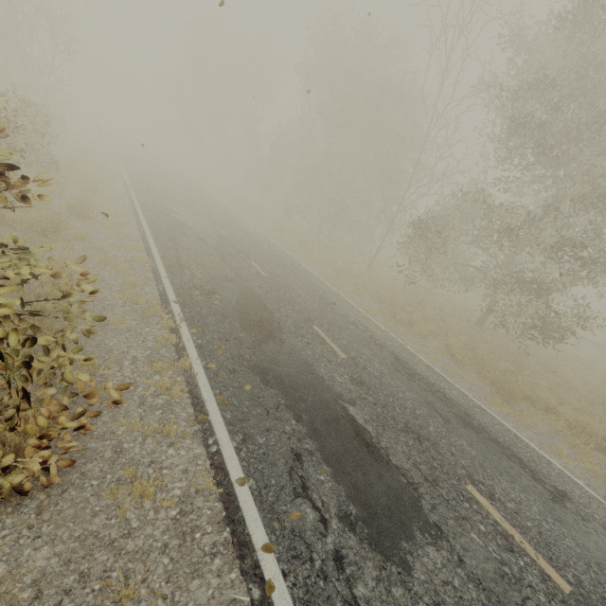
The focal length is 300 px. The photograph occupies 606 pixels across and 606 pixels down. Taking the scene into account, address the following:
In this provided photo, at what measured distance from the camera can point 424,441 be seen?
5.67 m

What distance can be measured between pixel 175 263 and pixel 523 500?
995cm

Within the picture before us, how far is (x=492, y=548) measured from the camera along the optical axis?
4.10 m

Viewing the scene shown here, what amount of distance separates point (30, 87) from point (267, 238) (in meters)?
20.9

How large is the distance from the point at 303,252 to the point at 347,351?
40.7 ft

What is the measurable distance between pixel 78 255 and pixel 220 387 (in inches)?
237

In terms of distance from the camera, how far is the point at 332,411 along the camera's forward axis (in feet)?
18.2

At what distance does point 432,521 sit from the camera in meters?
4.16

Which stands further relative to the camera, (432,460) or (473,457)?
(473,457)

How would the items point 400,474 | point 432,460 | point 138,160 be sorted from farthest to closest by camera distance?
point 138,160
point 432,460
point 400,474

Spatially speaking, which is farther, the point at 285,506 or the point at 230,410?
the point at 230,410

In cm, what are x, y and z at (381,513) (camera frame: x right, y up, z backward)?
(103, -279, -401)

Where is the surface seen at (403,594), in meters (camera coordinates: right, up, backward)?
(1.08, -3.12, -3.25)

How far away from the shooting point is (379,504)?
4129 millimetres

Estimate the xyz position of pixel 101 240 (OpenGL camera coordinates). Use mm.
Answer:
(-6309, 1974, -9500)

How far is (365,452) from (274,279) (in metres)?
7.38

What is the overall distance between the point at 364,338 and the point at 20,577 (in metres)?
8.04

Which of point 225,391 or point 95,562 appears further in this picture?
point 225,391

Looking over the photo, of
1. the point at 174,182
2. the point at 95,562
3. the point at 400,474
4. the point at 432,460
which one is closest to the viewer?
the point at 95,562

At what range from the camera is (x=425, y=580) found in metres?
3.44

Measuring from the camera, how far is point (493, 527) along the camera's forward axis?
4.43 metres

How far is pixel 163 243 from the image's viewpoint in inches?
421
